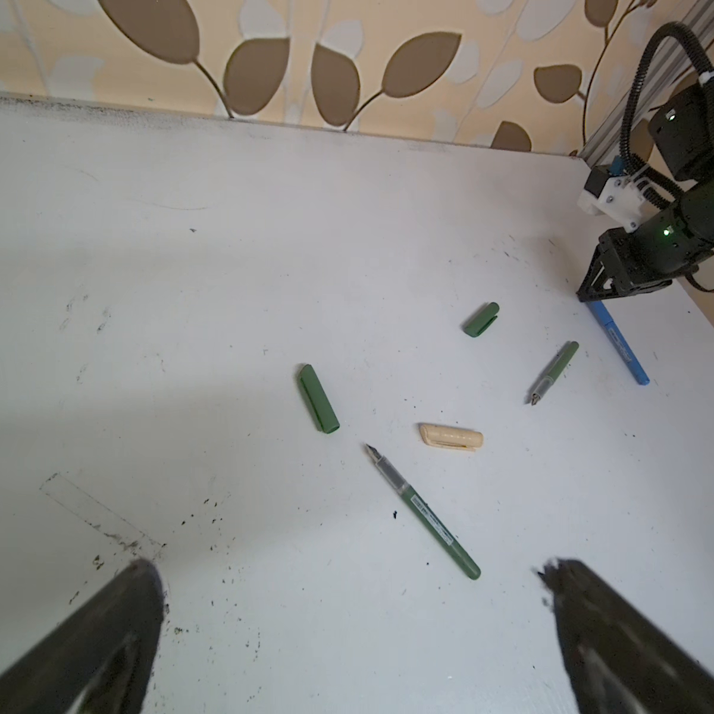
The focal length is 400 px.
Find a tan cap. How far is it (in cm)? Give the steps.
Location: (450, 435)
Edge pixels: (419, 433), (483, 442)
Span in the image = √((483 − 419)² + (442 − 433)²) = 65 px
Physical span ≈ 6.0 cm
Depth = focal length × physical span / span in the image = 400 × 6.0 / 65 = 36.9 cm
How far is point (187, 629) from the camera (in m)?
0.240
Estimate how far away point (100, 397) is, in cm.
28.9
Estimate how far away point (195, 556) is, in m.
0.260
